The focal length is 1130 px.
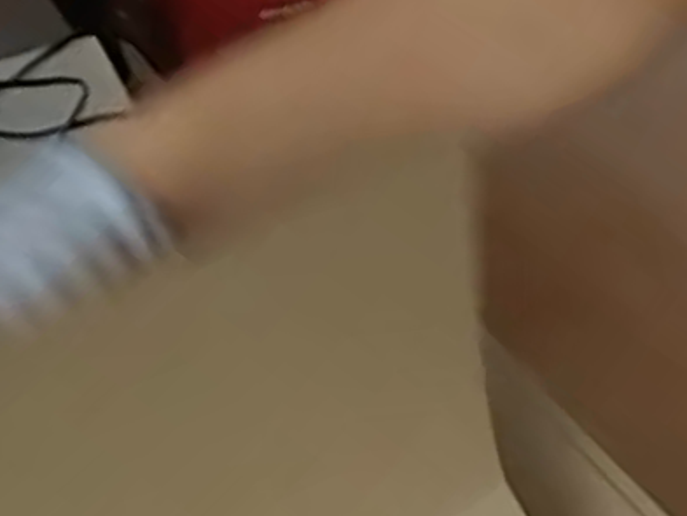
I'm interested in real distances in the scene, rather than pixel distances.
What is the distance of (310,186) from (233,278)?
0.099 ft

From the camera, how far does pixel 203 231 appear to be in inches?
10.92

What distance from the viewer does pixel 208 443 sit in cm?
32.0

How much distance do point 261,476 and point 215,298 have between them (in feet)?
0.215

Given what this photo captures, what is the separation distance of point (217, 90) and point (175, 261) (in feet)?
0.176

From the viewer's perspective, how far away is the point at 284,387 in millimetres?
319

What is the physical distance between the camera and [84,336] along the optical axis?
0.922ft

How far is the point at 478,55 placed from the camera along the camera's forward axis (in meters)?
0.315

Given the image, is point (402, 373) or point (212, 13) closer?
point (402, 373)

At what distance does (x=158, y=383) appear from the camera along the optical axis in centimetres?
30.2

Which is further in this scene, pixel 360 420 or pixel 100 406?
pixel 360 420

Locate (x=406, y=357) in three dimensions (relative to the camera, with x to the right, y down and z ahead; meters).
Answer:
(0.018, 0.029, 0.328)

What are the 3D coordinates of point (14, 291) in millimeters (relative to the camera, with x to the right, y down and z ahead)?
(-73, 7, 267)

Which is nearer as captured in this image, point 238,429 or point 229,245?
point 229,245

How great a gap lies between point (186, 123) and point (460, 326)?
0.098m

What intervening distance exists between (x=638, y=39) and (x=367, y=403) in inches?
5.68

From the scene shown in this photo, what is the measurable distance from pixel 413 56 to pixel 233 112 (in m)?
0.052

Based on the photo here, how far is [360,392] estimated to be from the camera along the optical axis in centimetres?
32.9

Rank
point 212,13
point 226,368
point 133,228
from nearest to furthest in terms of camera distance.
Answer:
1. point 133,228
2. point 226,368
3. point 212,13

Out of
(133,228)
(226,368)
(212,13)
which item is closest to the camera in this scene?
(133,228)

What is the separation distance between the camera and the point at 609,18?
0.346m

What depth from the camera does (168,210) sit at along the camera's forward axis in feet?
0.907

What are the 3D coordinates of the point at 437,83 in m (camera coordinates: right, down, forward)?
(0.026, -0.048, 0.307)
